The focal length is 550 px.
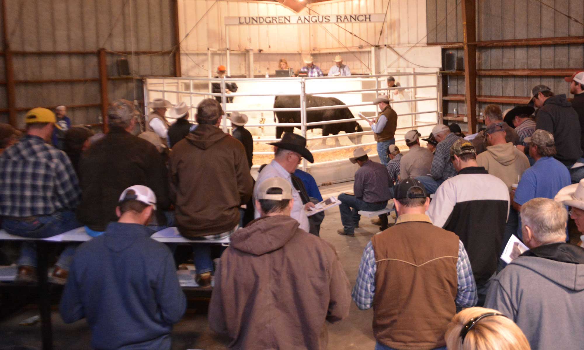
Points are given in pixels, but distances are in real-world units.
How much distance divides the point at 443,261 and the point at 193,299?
295cm

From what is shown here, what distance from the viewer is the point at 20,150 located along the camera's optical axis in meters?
3.76

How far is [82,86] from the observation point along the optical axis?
44.5 ft

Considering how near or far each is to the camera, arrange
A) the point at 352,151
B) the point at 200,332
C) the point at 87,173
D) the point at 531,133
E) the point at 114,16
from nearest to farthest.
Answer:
1. the point at 87,173
2. the point at 200,332
3. the point at 531,133
4. the point at 352,151
5. the point at 114,16

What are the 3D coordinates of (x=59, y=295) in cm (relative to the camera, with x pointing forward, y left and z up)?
(435, 184, -96)

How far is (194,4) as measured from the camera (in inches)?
614

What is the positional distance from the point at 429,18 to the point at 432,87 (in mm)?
1749

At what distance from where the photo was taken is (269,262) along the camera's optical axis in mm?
2361

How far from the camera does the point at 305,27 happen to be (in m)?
17.9

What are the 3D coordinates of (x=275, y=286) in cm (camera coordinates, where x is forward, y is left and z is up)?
(235, 7, -48)

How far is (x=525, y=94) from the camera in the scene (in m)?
11.2

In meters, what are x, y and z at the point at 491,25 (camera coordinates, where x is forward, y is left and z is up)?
(11.66, -4.24, 3.17)

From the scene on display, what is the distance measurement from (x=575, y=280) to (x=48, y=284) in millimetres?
3445

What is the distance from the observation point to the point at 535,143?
431 cm

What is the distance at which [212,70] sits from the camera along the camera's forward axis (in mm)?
16250

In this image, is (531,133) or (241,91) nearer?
(531,133)

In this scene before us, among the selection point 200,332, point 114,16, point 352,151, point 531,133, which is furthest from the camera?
point 114,16

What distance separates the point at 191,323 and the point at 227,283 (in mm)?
2302

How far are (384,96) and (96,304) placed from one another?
7.59 metres

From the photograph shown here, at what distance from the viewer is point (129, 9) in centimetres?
1427

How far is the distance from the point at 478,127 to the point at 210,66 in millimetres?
7725

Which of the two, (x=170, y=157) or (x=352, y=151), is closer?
(x=170, y=157)

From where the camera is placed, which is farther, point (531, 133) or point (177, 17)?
point (177, 17)
